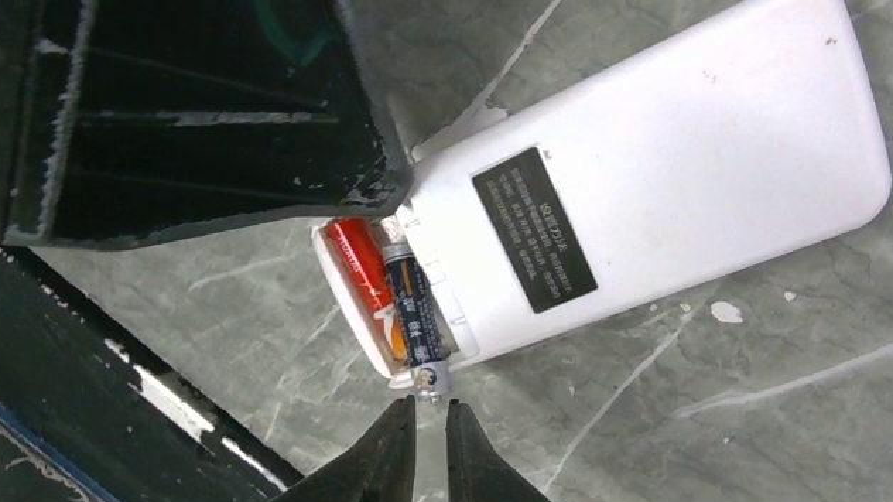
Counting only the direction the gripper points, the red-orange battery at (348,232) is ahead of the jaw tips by 4 cm.
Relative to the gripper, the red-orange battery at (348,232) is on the left.
